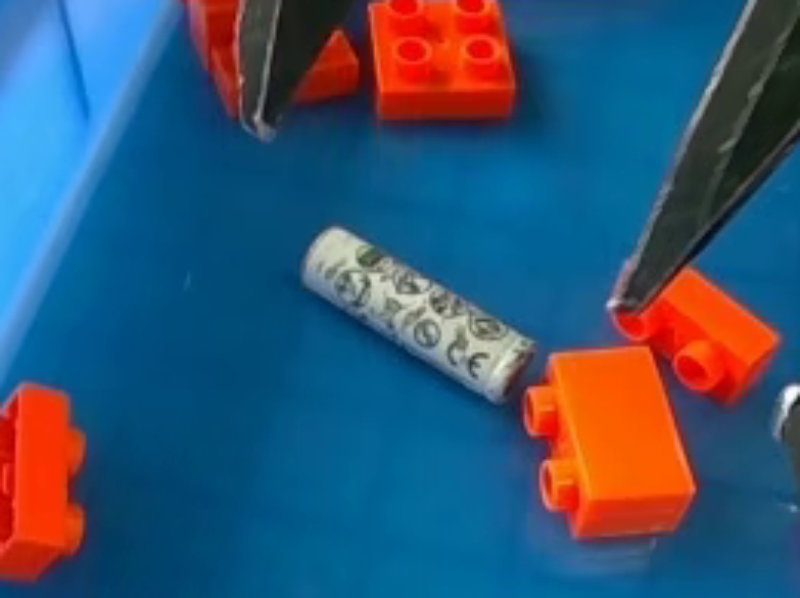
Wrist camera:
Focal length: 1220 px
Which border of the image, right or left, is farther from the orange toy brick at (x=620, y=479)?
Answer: left
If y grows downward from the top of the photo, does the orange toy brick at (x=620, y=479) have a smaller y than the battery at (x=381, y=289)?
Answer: no
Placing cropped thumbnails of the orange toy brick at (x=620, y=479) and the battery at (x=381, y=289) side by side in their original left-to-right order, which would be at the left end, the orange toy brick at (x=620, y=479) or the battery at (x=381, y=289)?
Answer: the battery
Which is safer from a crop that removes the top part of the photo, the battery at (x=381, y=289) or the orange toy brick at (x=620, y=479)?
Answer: the orange toy brick
